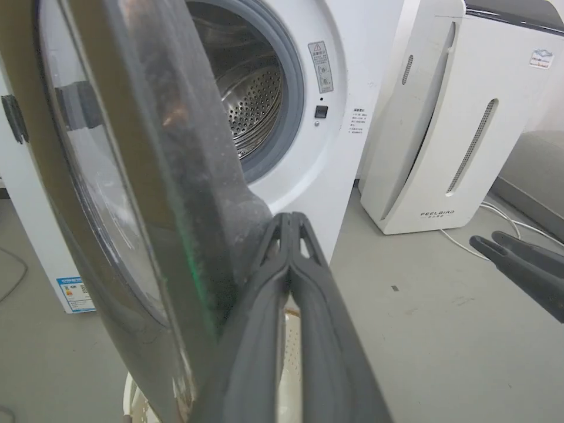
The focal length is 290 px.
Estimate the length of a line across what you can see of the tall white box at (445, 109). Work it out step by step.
Actual size ≈ 40.9 cm
Edge pixels: (392, 88), (518, 138)
Size in pixels = √((518 − 392)² + (138 − 88)²) = 136 px
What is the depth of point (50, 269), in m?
0.527
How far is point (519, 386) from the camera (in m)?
0.625
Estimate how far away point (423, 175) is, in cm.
85.0
